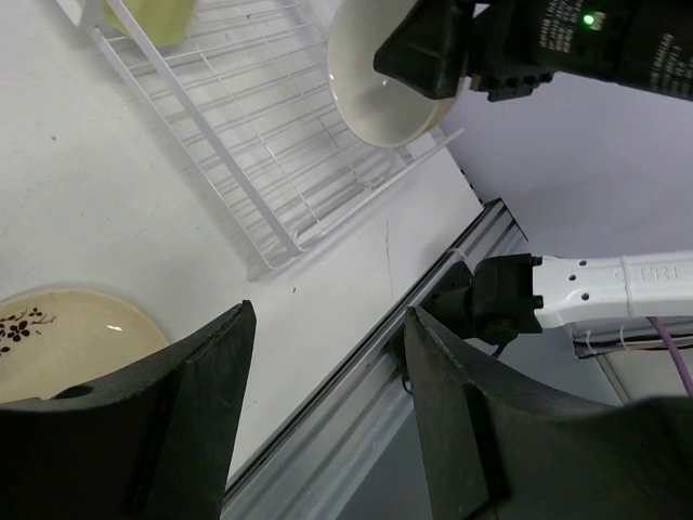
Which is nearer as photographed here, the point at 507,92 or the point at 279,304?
the point at 507,92

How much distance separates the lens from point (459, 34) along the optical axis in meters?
0.240

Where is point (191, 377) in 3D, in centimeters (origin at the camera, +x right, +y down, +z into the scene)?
(-3.3, 2.5, 9.2)

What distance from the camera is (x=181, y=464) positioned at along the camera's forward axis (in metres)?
0.086

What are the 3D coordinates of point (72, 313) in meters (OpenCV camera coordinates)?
(-0.208, 0.039, 0.320)

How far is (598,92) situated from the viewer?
572 millimetres

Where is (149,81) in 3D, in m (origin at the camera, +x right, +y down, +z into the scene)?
(-0.192, -0.178, 0.414)

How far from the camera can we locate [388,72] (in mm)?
289

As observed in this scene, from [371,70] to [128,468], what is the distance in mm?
326

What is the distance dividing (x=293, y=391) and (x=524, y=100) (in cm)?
53.5

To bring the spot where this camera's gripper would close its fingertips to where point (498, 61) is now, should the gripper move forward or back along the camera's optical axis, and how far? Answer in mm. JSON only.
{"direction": "forward", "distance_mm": 87}

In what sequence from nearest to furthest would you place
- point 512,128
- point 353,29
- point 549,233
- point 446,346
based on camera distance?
point 446,346, point 353,29, point 512,128, point 549,233

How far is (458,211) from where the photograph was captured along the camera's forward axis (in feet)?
2.160

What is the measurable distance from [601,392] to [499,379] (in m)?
0.833

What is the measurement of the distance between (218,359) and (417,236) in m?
0.497

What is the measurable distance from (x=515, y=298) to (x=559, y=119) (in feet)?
1.126

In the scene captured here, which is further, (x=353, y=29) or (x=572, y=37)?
(x=353, y=29)

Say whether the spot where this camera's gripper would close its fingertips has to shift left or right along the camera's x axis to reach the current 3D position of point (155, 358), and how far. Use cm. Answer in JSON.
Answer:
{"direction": "left", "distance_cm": 3.7}

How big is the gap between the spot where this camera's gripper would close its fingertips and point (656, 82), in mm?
186

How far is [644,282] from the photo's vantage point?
14.64 inches

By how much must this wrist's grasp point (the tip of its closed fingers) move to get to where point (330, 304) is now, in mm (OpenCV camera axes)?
(-10, 29, 319)

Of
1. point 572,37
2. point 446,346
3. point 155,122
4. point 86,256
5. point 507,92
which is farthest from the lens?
point 155,122

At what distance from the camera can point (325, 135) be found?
1.753 feet

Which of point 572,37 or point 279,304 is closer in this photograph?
point 572,37

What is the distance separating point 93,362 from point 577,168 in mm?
670

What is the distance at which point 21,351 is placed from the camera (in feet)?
0.977

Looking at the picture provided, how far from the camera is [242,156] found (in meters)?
0.453
